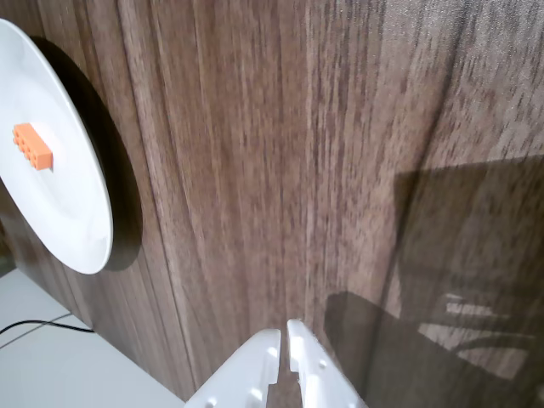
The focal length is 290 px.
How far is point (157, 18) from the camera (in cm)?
12.9
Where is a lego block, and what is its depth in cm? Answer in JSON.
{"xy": [33, 146], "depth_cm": 21.3}
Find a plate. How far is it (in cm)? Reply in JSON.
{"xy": [76, 213], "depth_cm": 23.2}
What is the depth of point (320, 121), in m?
0.105
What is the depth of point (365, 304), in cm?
12.3
